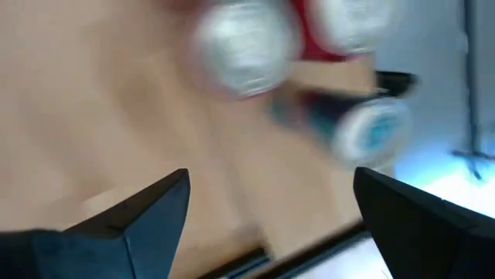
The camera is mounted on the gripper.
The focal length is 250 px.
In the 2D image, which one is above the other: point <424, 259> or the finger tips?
the finger tips

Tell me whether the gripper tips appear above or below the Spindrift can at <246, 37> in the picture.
below

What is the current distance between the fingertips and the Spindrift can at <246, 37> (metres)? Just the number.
0.097

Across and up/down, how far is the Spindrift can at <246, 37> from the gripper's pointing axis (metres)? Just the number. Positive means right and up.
-0.010, 0.061

